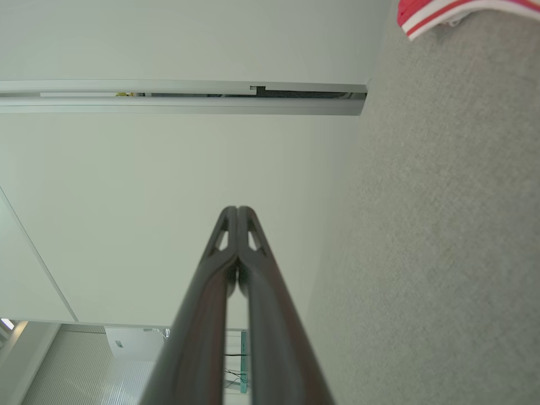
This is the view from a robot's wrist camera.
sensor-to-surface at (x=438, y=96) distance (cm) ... 20.7
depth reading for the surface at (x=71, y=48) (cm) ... 54.8
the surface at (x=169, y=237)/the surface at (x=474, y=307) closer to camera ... surface at (x=474, y=307)
